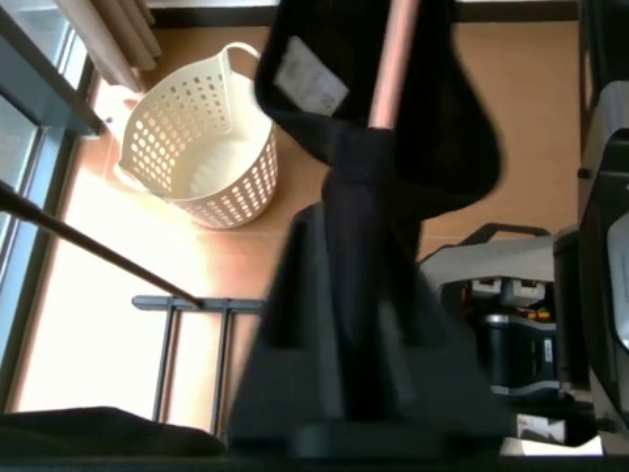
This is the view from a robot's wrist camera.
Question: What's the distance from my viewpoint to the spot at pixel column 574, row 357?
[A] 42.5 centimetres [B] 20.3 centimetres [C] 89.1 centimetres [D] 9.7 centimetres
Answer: A

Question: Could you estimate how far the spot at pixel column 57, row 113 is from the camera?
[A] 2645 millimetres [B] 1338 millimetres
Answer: B

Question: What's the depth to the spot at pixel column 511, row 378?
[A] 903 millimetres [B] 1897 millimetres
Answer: A

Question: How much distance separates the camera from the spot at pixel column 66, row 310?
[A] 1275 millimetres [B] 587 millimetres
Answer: A

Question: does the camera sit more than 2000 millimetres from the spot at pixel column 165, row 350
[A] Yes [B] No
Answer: B

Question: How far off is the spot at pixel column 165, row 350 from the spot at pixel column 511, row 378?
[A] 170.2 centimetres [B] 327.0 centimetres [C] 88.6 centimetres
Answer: C

